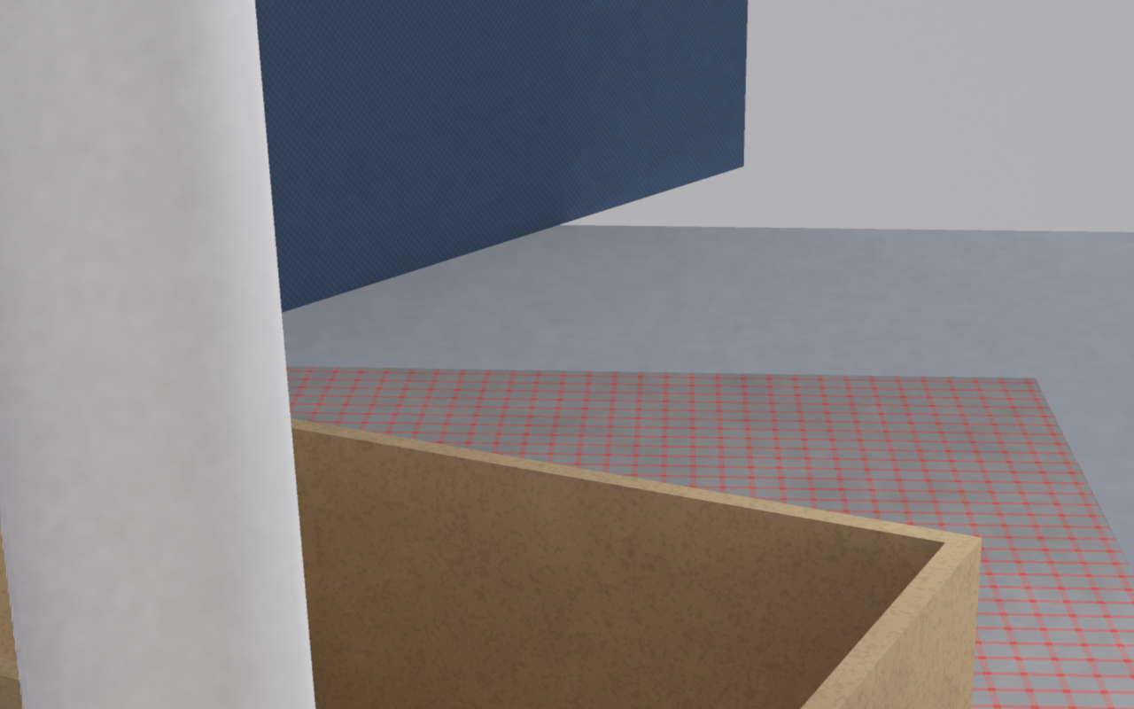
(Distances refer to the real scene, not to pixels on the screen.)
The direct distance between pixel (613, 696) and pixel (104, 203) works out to 572 mm.
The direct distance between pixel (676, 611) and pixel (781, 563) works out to 62 mm.
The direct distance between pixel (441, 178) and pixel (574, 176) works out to 517 mm.
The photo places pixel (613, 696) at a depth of 1048 mm.
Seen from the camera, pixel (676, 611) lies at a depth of 1019 mm.
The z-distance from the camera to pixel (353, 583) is 1101 mm.
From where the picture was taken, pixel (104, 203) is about 530 mm away.
